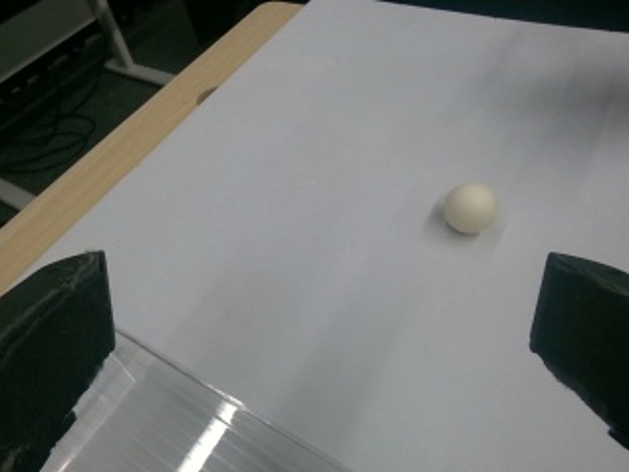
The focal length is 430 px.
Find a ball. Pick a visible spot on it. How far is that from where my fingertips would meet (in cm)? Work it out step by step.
Where the fingertips would meet: pixel (320, 266), depth: about 11.4 cm
Ball: pixel (471, 209), depth: about 32.7 cm
Forward = object depth - fingertip depth = 32.7 - 11.4 = 21.3 cm
Right of the fingertips: about 13.3 cm
Down from the fingertips: about -3.0 cm
Straight-line distance = sqrt(forward^2 + right^2 + down^2) = sqrt(21.3^2 + 13.3^2 + (-3.0)^2) = 25.3 cm
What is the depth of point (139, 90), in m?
1.86
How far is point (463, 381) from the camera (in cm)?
28.6
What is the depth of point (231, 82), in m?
0.54
